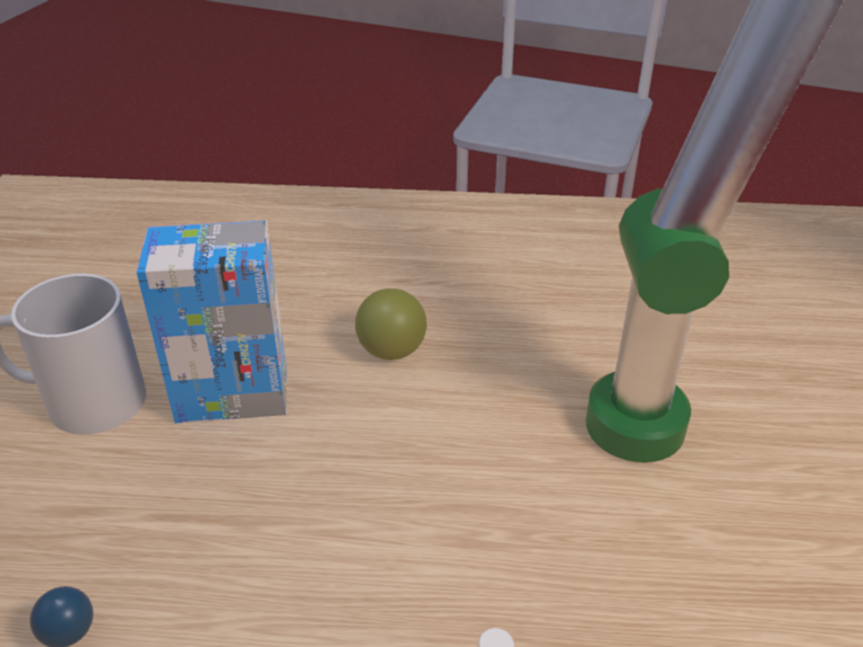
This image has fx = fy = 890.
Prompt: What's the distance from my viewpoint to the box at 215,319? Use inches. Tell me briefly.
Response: 27.6 in from the camera.

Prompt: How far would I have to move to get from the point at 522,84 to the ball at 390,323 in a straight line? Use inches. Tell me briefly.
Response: 70.7 in or so.

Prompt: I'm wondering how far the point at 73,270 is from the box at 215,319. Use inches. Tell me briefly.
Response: Around 12.8 in, point to point.

